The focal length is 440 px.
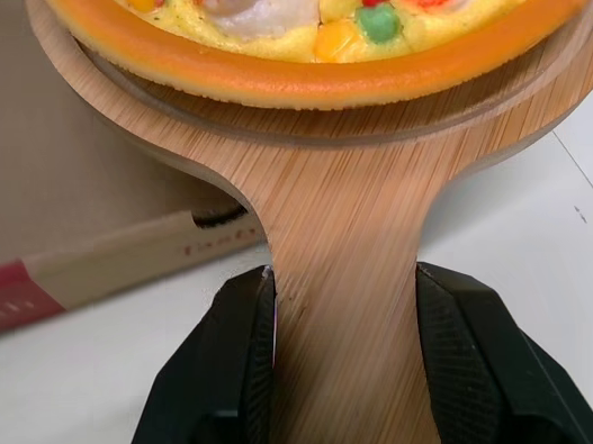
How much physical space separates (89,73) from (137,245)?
0.181 ft

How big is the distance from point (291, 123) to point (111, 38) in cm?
4.3

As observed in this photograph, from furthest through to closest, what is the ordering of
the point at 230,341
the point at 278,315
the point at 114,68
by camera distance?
the point at 114,68
the point at 278,315
the point at 230,341

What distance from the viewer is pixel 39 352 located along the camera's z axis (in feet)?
0.496

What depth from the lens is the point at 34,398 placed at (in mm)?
146

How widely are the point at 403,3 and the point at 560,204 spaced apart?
18.8 centimetres

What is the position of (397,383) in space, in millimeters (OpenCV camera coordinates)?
(20, 32, 85)

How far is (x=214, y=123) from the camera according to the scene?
0.355 feet

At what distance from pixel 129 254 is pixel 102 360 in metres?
0.041

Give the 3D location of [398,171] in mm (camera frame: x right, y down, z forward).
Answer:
(24, -12, 105)

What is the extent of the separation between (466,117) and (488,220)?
131 millimetres

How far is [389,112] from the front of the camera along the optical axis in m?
0.106

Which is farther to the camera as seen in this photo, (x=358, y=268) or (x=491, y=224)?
(x=491, y=224)

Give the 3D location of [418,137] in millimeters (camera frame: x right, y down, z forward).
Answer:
(30, -21, 107)

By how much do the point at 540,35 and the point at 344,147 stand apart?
53 mm

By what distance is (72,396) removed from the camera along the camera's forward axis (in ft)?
0.488

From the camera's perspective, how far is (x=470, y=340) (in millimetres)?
65

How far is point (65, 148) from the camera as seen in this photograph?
18.1 cm

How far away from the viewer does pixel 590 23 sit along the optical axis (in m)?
0.119

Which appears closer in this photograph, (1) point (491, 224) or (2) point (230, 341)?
(2) point (230, 341)

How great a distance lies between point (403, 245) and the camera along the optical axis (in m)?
0.098

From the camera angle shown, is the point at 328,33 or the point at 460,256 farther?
the point at 460,256

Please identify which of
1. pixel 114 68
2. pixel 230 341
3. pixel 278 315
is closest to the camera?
pixel 230 341
